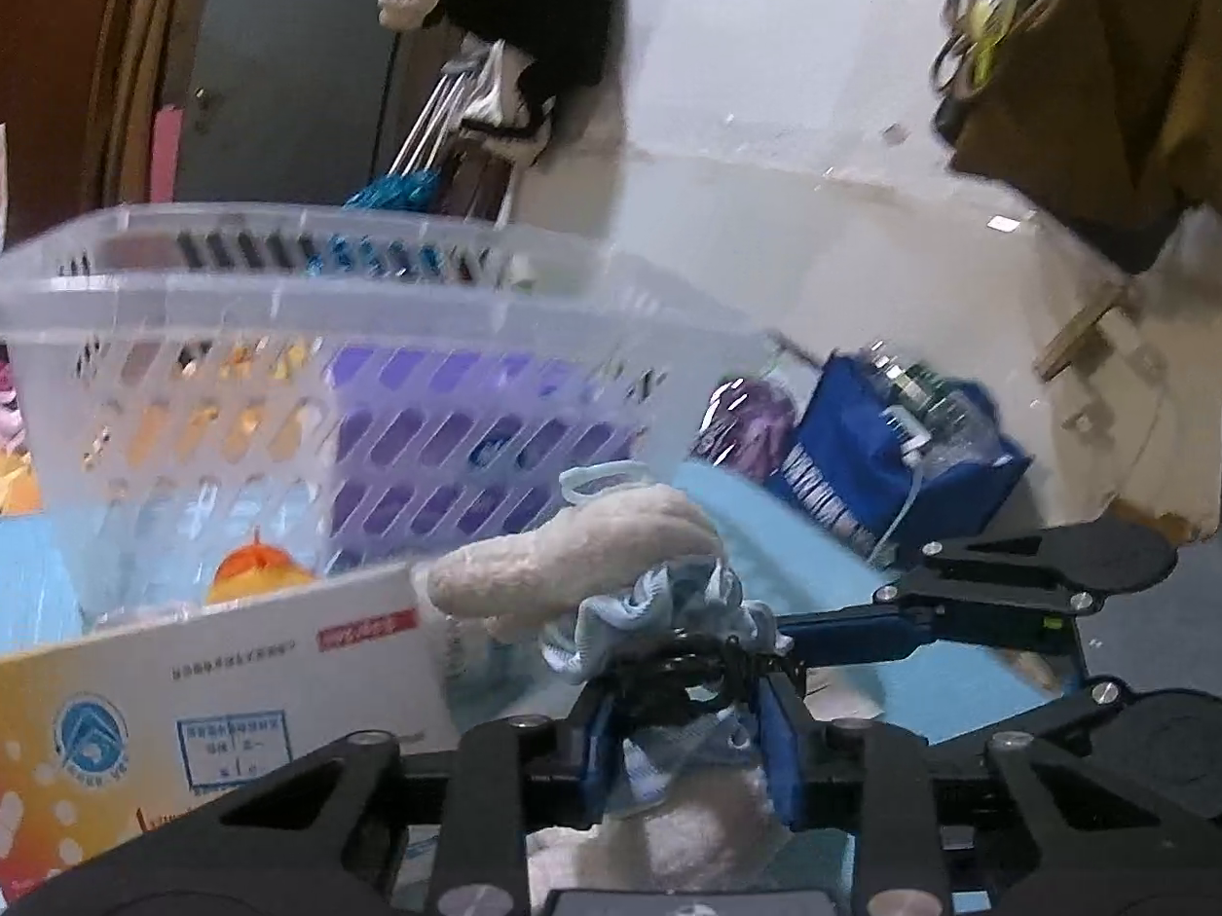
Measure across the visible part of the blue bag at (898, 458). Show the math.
True size ≈ 24.7 cm
Edge pixels: (805, 412), (997, 508)
Size in the image = √((997 − 805)² + (508 − 412)²) = 215 px
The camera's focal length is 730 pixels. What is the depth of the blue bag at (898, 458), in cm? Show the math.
Depth = focal length × true size / size in the image = 730 × 24.7 / 215 = 83.9 cm
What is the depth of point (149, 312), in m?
0.144
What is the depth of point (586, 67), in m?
1.168
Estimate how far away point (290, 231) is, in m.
0.299
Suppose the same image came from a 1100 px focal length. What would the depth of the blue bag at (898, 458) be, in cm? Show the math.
Depth = focal length × true size / size in the image = 1100 × 24.7 / 215 = 126.4 cm
